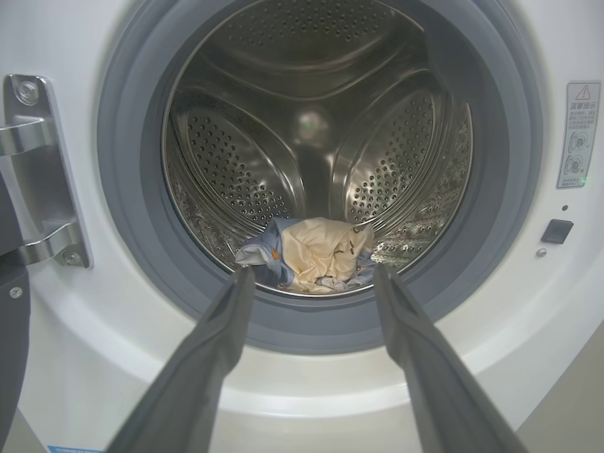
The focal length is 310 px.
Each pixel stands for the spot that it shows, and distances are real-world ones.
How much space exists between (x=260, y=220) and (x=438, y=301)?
37.6 centimetres

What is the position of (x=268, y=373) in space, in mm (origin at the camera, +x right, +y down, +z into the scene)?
(-32, 141, 305)

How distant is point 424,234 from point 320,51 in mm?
311

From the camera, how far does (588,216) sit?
0.727ft

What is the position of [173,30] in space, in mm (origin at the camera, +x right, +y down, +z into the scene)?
(-72, -110, 173)

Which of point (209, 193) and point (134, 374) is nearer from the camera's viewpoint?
point (134, 374)

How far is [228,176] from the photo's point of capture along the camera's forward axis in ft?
1.79

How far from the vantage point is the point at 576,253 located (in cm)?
23.7

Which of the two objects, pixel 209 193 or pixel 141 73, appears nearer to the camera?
pixel 141 73

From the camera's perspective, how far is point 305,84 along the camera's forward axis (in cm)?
44.4

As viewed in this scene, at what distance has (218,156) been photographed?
0.53 m

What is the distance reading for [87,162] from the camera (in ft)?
0.68

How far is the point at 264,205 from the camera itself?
1.878 ft

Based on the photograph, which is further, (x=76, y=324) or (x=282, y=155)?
(x=282, y=155)

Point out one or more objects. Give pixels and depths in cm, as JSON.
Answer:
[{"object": "drum", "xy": [309, 95], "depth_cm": 45.3}]

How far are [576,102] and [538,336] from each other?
20.2 centimetres

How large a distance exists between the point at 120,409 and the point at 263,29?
1.519ft

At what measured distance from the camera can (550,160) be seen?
206 mm
